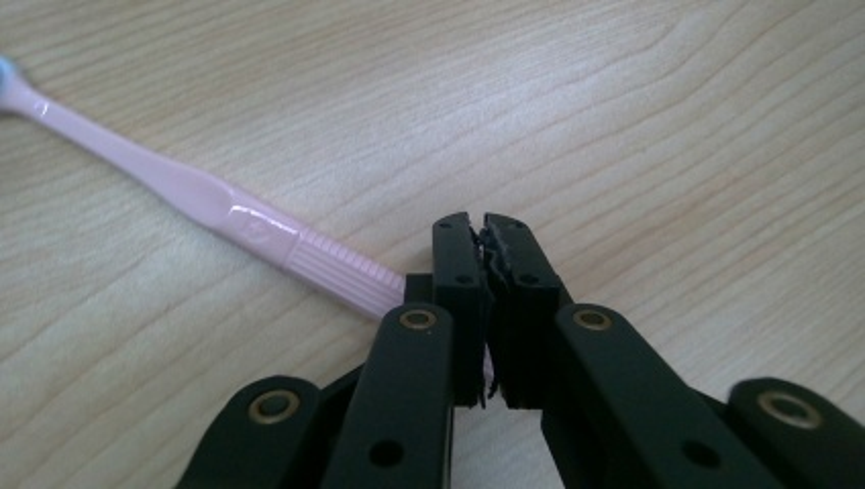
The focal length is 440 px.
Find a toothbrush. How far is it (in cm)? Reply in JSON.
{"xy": [268, 233], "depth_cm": 10.9}
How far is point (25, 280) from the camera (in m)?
0.102
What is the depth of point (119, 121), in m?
0.108
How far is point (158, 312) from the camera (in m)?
0.105
